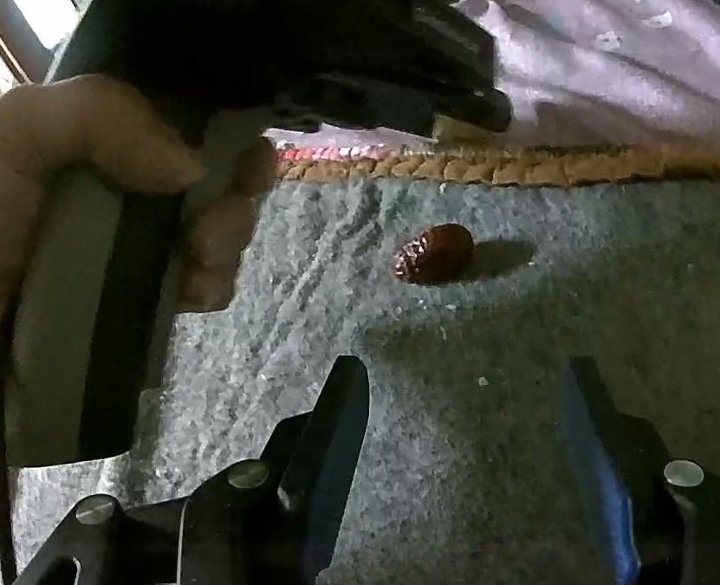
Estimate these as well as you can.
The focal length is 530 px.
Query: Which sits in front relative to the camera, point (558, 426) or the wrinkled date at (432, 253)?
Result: point (558, 426)
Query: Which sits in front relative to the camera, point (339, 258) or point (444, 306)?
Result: point (444, 306)
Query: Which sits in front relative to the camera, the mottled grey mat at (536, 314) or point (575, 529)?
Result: point (575, 529)
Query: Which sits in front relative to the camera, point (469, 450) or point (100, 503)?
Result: point (100, 503)
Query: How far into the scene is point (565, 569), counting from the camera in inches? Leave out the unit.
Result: 4.4
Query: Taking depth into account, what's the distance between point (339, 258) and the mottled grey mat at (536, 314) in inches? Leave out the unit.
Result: 3.7
